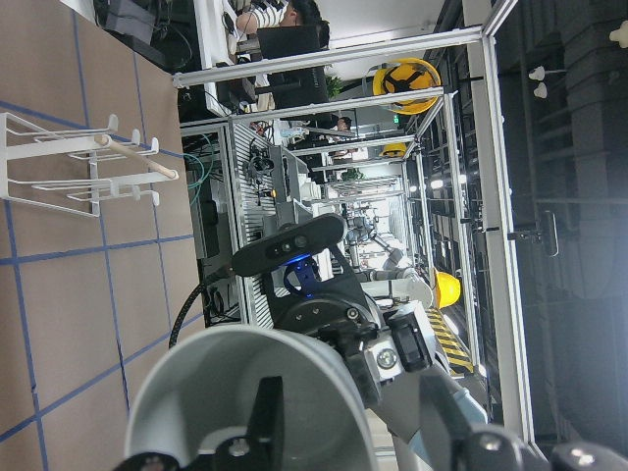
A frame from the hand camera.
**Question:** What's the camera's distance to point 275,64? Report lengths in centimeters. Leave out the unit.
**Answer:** 130.6

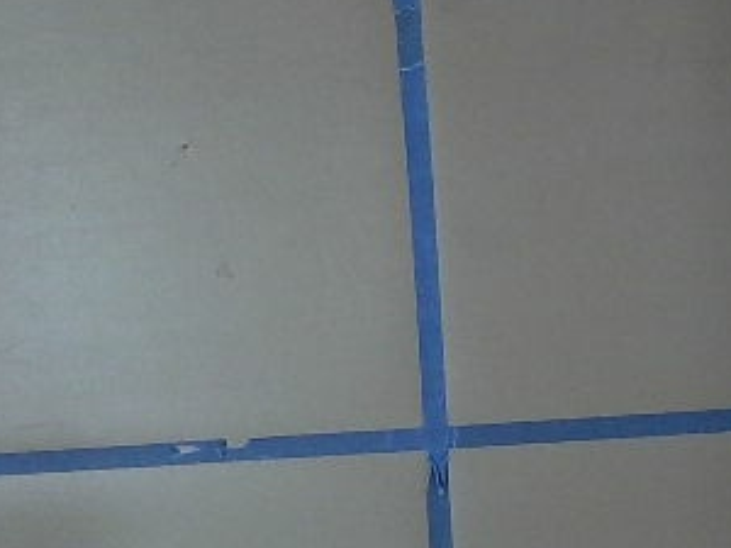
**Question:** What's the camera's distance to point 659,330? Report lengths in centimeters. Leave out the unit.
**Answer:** 46.5

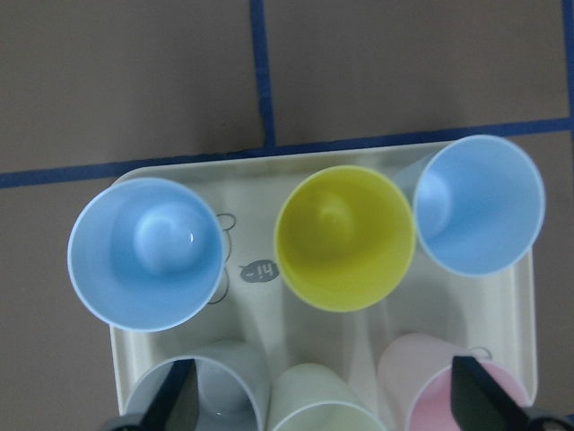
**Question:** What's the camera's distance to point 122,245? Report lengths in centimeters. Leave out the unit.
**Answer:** 25.7

